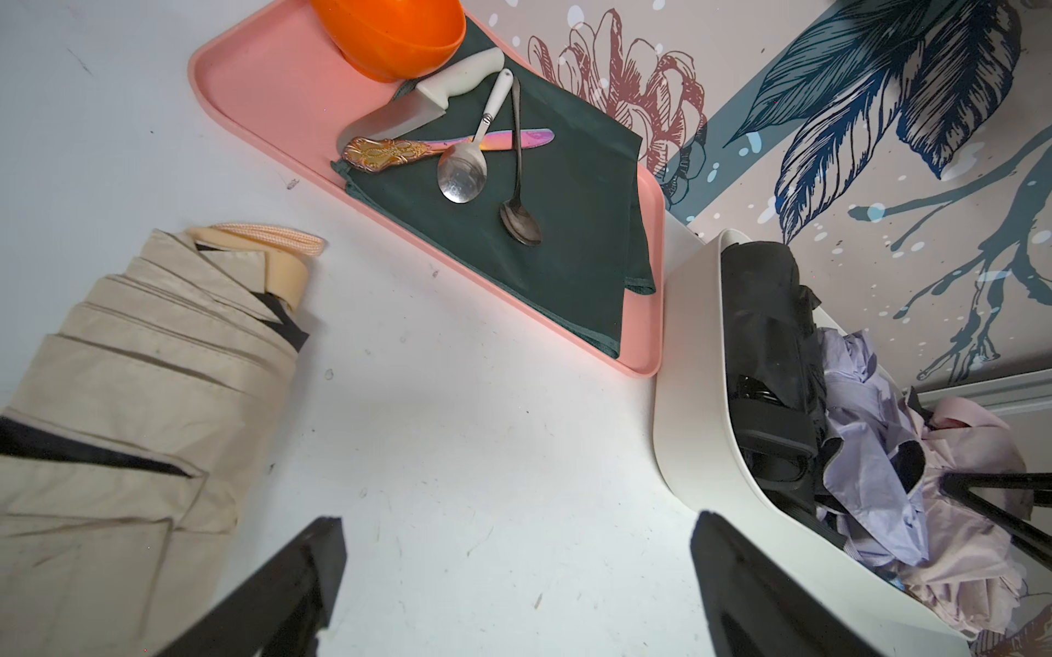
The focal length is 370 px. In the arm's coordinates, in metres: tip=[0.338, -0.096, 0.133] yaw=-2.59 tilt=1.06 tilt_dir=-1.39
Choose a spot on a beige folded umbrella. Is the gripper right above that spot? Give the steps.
Beige folded umbrella: at (142, 370)
Where the gripper would land: (389, 528)
Error right in the image ≈ -0.103 m
Error up in the image ≈ 0.046 m
Image right, in the arm's axes = (cos(yaw), sin(yaw)) = (cos(-2.59), sin(-2.59)) = (-0.852, -0.524)
Image up, in the arm's axes = (-sin(yaw), cos(yaw)) = (0.524, -0.852)
Move = error right × image right + error up × image up = -0.103 × (-0.852, -0.524) + 0.046 × (0.524, -0.852) = (0.112, 0.015) m
Goal = tip + move = (0.338, -0.096) + (0.112, 0.015) = (0.450, -0.081) m
Length of the move = √(0.112² + 0.015²) = 0.113 m
Lined up (within 0.02 m)? 0.113 ≥ 0.02, so no
